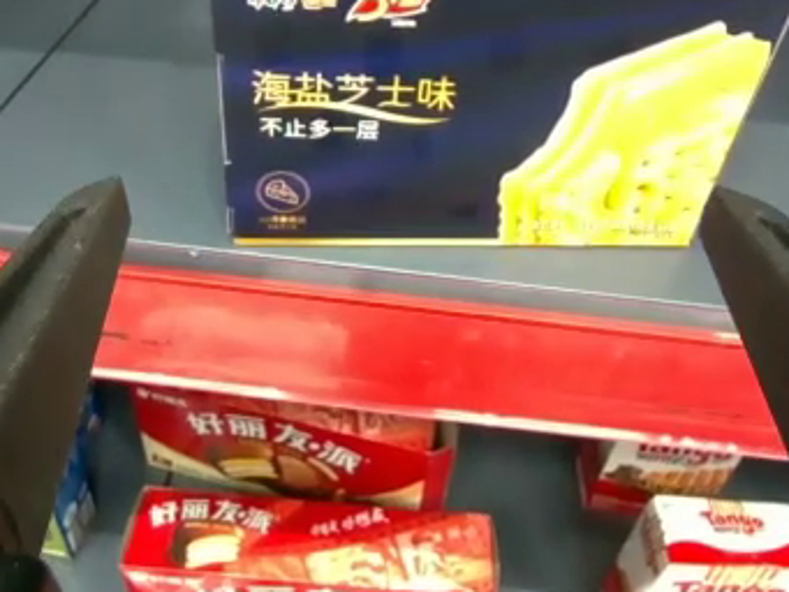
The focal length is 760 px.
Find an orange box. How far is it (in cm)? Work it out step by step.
Pixel: (239, 560)
Endpoints: (123, 553), (497, 580)
Size in the image = sqrt((497 - 123)^2 + (580 - 553)^2) = 375 px
Physical size: about 21.5 cm
Depth = focal length * physical size / size in the image = 760 * 21.5 / 375 = 43.6 cm
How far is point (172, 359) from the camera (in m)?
0.238
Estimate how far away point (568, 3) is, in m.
0.192
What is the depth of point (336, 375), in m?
0.236
